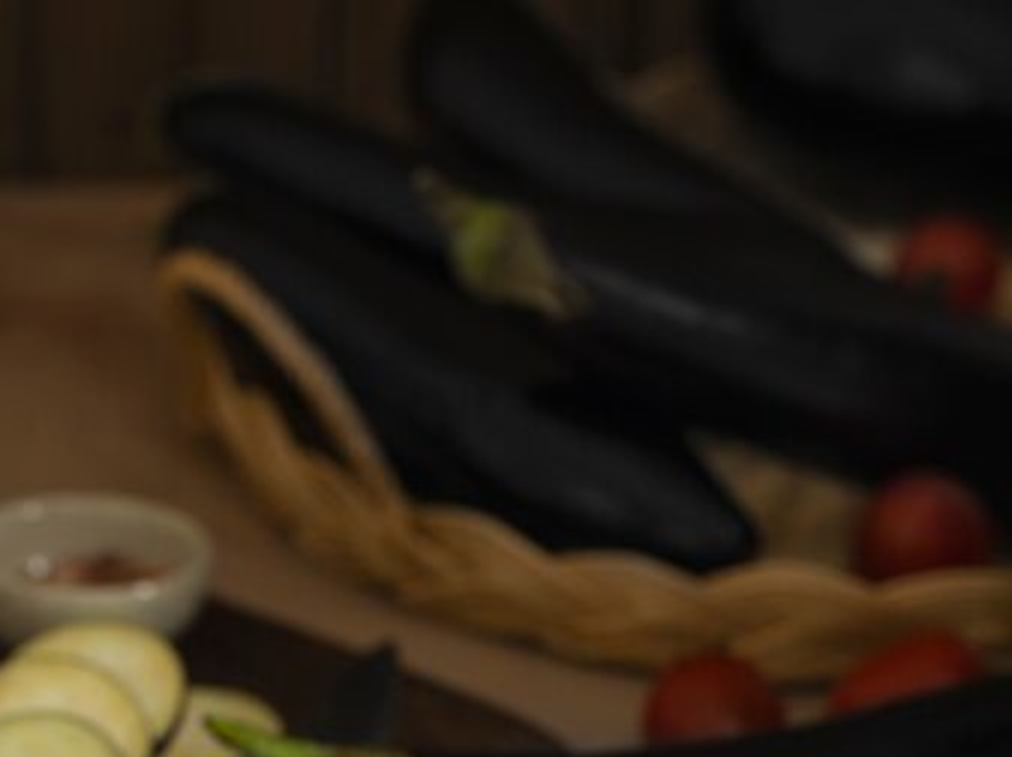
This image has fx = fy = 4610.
The white ceramic bowl at (67, 539) has a depth from the camera of 1.61m.
